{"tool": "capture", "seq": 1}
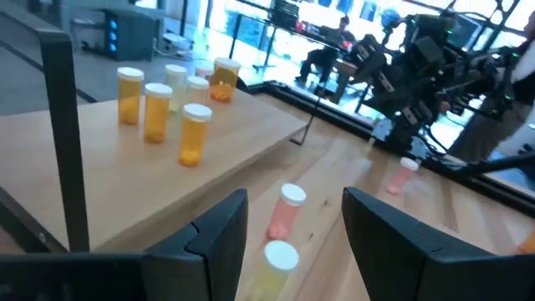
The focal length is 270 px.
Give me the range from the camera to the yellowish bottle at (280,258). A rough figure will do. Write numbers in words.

Nineteen centimetres

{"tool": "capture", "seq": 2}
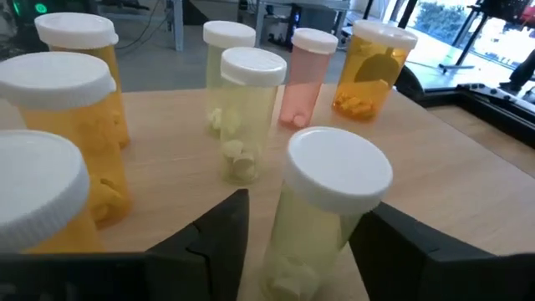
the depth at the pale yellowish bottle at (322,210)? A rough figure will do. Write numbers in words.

Six centimetres

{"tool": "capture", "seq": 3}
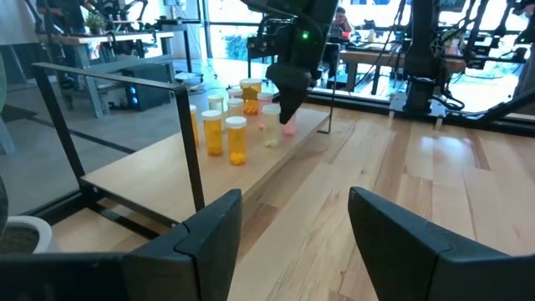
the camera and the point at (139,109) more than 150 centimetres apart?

Yes

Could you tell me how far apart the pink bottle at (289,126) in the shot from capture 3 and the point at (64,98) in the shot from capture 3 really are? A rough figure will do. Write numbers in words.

Four hundred twelve centimetres

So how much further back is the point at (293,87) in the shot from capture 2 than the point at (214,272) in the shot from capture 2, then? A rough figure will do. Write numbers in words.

Eleven centimetres

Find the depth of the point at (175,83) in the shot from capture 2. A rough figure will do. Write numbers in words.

Two hundred four centimetres

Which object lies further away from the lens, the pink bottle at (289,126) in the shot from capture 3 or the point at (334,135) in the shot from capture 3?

The point at (334,135) in the shot from capture 3

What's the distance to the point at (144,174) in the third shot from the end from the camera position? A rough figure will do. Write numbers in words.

Twenty-five centimetres

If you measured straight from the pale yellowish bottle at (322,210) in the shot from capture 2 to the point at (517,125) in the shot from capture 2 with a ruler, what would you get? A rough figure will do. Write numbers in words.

Forty-two centimetres

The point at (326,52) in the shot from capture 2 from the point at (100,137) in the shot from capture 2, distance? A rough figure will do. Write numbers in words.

Thirteen centimetres

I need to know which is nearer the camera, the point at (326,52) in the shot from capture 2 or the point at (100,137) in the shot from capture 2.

The point at (100,137) in the shot from capture 2

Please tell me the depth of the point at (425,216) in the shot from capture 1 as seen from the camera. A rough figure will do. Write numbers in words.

Forty-two centimetres

